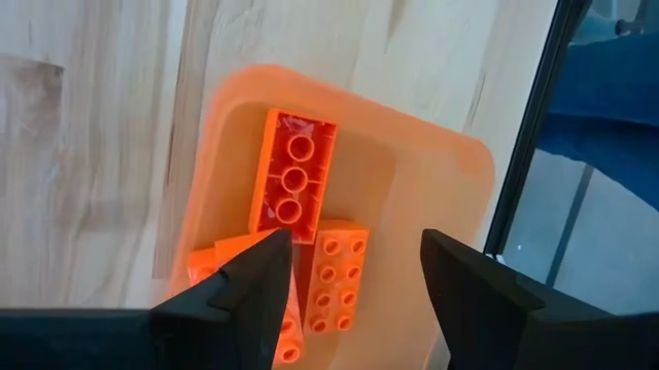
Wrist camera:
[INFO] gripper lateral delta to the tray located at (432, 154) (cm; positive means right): 5.8
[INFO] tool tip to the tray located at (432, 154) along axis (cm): 12.5
